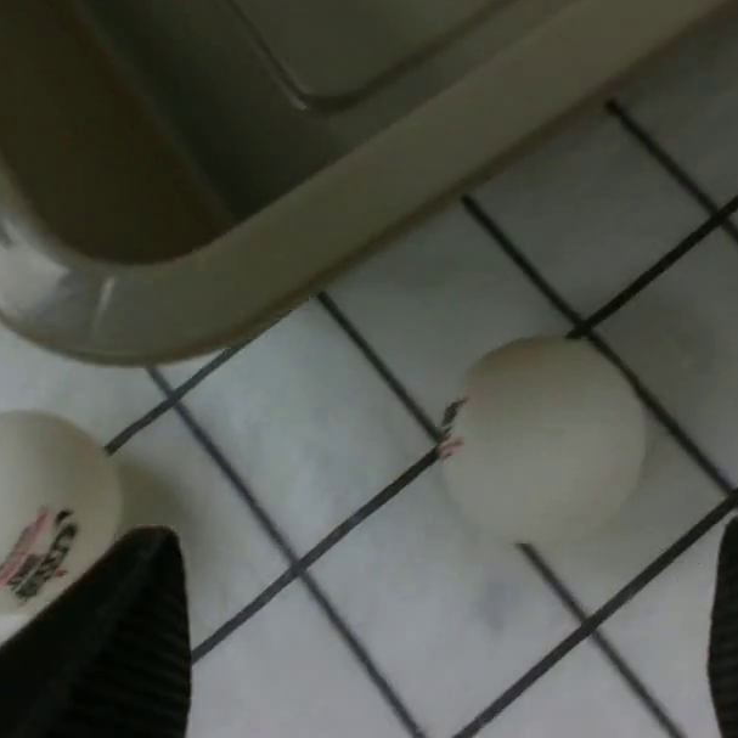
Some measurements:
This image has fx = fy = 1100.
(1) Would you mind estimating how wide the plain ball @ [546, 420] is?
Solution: 3.9 cm
